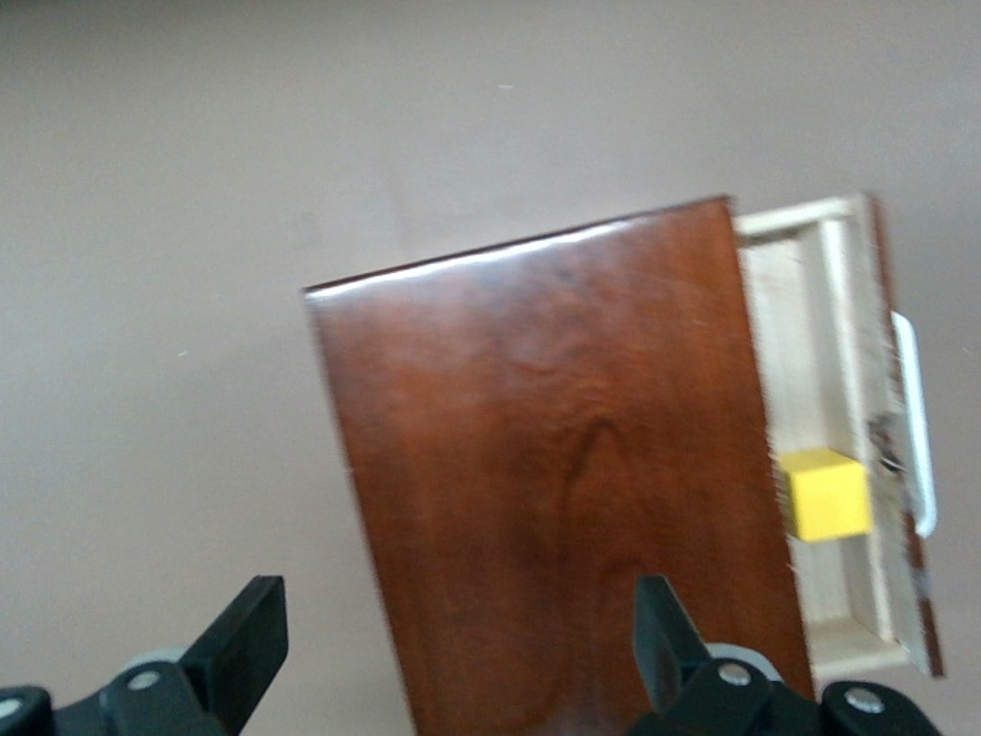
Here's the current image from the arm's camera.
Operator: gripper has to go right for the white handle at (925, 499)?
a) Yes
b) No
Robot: a
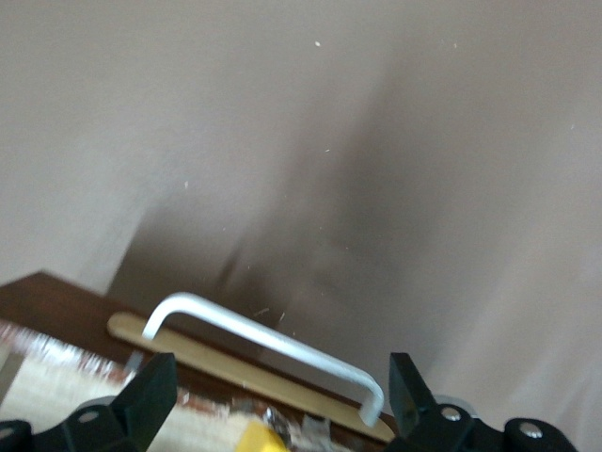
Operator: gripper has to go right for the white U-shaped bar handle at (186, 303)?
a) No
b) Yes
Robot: a
